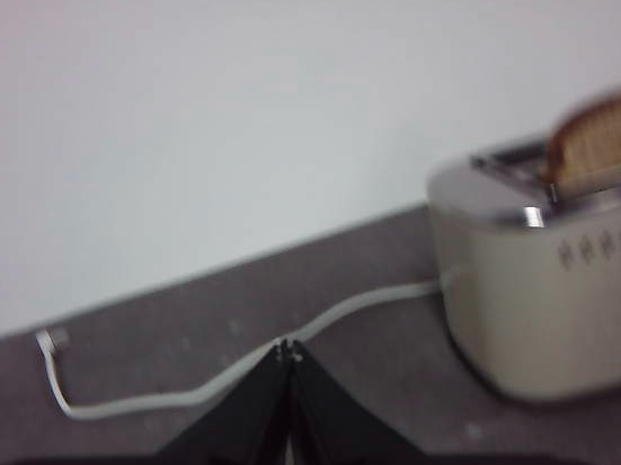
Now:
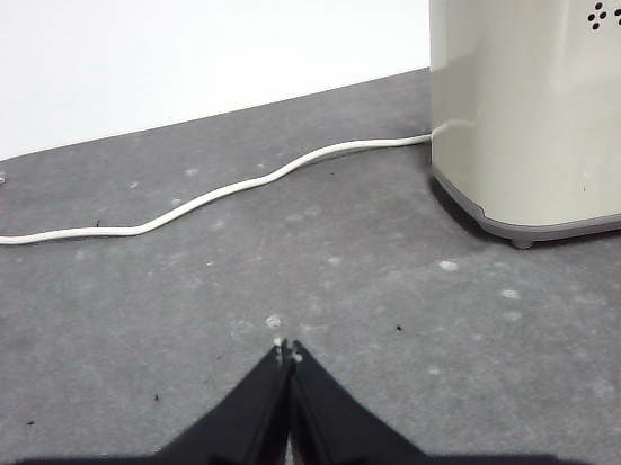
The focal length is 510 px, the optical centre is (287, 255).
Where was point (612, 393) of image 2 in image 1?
out of view
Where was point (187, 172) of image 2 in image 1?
[231, 327]
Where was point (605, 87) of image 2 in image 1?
[580, 292]
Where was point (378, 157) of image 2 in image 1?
[399, 306]
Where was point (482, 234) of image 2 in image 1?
[500, 397]
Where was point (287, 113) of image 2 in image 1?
[313, 256]
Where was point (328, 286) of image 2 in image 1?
hidden
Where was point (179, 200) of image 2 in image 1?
[228, 360]
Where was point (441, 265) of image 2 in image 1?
[466, 429]
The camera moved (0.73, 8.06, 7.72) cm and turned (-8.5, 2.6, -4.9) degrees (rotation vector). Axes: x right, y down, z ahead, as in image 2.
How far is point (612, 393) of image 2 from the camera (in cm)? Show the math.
In image 1: out of view, so can't triangulate
Depth by eye ~ 24.4 cm
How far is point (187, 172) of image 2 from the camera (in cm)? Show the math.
In image 1: (231, 327)
Lens distortion: small
With the camera's turn undone = (231, 327) rotated by (8.5, -2.6, 4.9) degrees = (205, 245)
Shift in y = 245 - 172 = 73 px
Pixels from centre = 245 - 255 = -10 px
Depth = (focal length * move down - pixels from centre * move ahead) / shift = (510 * 8.06 - (-10) * 7.72) / 73 = (4110.6 - (-77.2)) / 73 = 4187.8 / 73 = 57.4 cm
